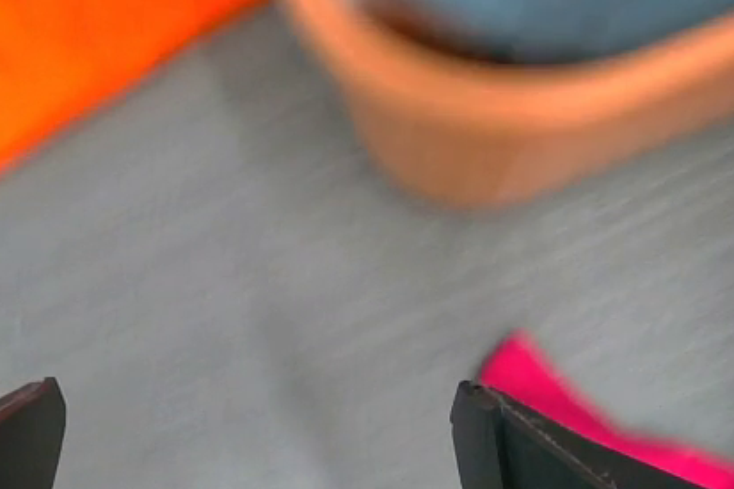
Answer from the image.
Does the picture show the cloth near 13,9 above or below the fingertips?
Above.

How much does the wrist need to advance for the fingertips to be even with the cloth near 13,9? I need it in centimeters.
30 centimeters.

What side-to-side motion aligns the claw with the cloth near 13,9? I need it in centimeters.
Left 14 centimeters.

